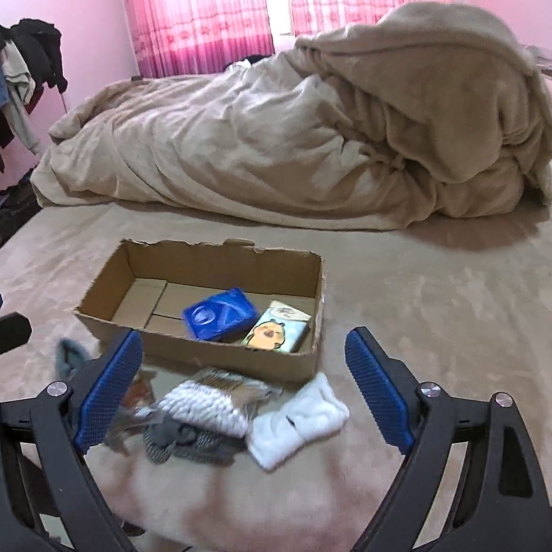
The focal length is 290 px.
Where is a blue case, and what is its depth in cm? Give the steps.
Position in the image: (219, 314)
Edges: (188, 329), (253, 305)
Size in pixels = sqrt((253 - 188)^2 + (329 - 305)^2) = 69 px
Real size ≈ 7.3 cm
Distance = focal length * real size / size in pixels = 290 * 7.3 / 69 = 30.7 cm
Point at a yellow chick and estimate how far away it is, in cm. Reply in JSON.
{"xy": [279, 328], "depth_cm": 27.5}
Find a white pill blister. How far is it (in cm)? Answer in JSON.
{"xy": [206, 405], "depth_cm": 19.8}
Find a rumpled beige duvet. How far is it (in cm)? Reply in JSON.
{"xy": [295, 139], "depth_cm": 39.2}
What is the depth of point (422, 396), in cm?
6.5
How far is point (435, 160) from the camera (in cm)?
35.7
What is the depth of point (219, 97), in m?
0.56
